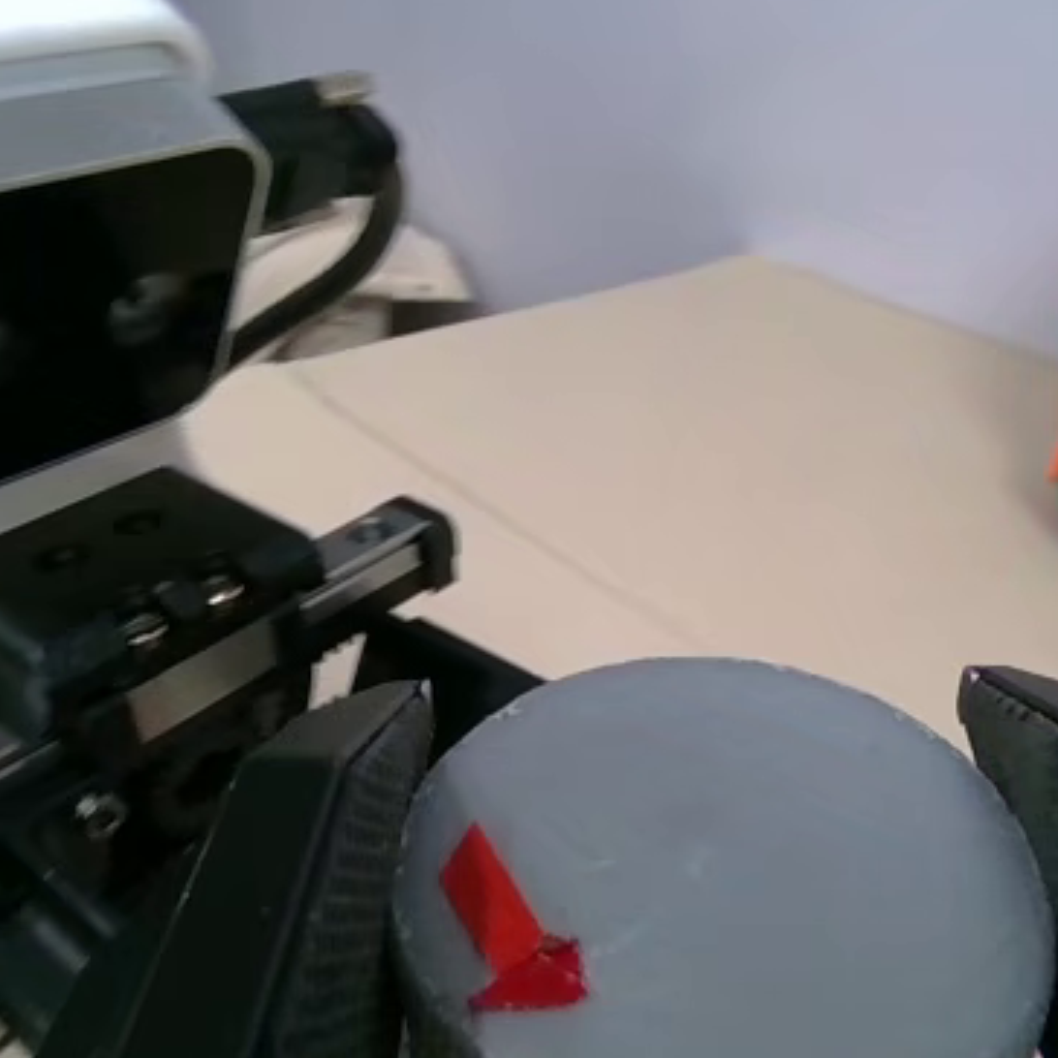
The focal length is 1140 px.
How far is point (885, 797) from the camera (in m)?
0.087
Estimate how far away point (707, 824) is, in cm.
8.6
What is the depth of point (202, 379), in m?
0.138
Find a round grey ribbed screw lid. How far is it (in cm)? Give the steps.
Pixel: (728, 934)
Edges: (399, 950), (1047, 950)
Apparent span = 1047 - 399 = 648 px
Physical span: about 4.4 cm
Depth = focal length * physical span / apparent span = 1140 * 4.4 / 648 = 7.7 cm
